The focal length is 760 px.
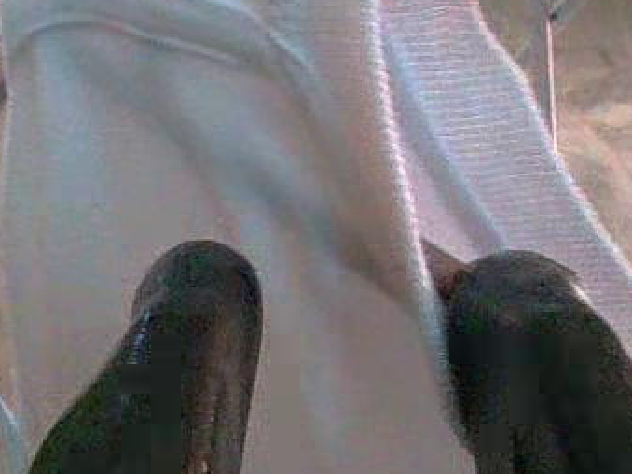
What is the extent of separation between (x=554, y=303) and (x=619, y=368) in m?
0.011

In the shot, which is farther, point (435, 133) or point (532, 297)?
point (435, 133)

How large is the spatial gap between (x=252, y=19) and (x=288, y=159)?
20 millimetres

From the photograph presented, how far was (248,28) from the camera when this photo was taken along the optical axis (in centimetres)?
10.2

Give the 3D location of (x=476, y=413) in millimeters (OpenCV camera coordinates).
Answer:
(18, 20, 84)

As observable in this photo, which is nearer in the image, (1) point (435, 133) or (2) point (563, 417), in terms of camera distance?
(2) point (563, 417)

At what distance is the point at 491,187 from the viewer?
0.111 m

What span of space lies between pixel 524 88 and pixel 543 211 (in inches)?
0.72

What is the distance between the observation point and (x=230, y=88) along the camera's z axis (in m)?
0.111

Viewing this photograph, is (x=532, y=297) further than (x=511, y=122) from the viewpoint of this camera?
No

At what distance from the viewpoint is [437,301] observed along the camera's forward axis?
0.093 m

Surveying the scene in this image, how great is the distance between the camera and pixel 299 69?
9.8cm

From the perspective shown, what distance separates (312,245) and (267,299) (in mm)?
13

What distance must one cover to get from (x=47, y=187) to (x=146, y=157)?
0.093ft

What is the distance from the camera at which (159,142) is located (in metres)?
0.129

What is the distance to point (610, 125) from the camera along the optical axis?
53.38 inches

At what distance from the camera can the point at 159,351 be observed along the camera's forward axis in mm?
72

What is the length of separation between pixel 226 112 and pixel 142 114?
0.022 metres

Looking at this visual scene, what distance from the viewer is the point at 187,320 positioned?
7.7cm

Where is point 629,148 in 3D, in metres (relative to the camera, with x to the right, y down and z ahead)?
(0.538, -0.152, 1.308)

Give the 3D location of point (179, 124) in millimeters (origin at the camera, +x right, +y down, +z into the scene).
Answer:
(-22, -18, 124)
